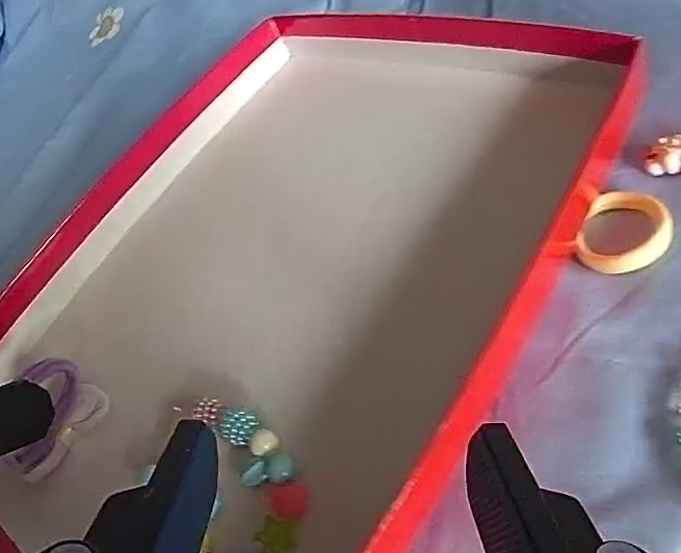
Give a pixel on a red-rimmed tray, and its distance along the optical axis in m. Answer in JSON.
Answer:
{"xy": [428, 471], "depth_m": 0.154}

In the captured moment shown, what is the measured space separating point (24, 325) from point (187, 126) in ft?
0.43

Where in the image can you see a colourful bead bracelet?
(261, 471)

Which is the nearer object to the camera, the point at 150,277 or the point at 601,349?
the point at 601,349

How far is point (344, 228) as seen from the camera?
25.7cm

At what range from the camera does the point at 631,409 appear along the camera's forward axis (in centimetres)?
16.5

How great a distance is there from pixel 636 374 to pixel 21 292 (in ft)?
0.84

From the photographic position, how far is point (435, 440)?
15.3 cm

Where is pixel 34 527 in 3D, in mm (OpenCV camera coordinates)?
(-118, 98, 215)

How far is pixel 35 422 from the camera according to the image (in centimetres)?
17.1

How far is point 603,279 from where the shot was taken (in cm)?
19.8

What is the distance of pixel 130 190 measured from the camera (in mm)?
307

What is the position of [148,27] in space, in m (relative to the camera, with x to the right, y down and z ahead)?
(-0.169, -0.219, 0.516)

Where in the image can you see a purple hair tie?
(55,388)

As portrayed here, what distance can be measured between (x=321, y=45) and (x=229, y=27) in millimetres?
157

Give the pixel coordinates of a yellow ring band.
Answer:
[623, 234]

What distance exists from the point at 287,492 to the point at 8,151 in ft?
1.48

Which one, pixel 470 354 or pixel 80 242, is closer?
pixel 470 354

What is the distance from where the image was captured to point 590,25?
0.28m

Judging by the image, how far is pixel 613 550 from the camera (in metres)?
0.07

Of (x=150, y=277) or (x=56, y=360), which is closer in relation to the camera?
(x=56, y=360)
